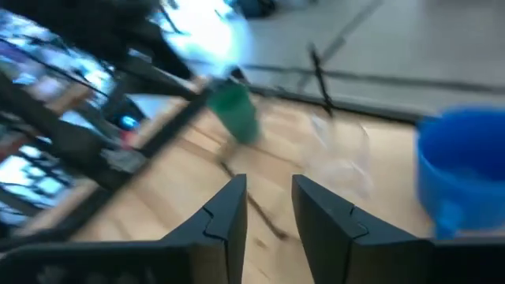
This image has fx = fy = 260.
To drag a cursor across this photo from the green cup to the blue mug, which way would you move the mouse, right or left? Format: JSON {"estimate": "right"}
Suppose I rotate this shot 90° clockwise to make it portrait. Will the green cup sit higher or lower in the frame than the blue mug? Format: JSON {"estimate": "higher"}
